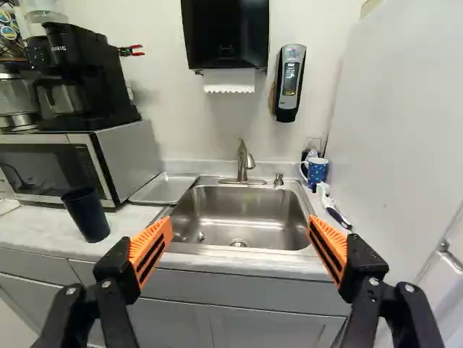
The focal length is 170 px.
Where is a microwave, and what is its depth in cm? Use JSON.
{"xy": [54, 167], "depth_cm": 62.8}
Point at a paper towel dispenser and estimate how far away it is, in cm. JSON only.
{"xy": [226, 36], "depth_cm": 57.1}
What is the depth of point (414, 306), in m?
0.088
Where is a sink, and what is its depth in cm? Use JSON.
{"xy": [239, 214], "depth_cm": 94.0}
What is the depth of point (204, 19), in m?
0.551
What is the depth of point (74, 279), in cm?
58.6
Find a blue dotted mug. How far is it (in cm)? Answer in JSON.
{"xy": [317, 172], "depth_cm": 80.0}
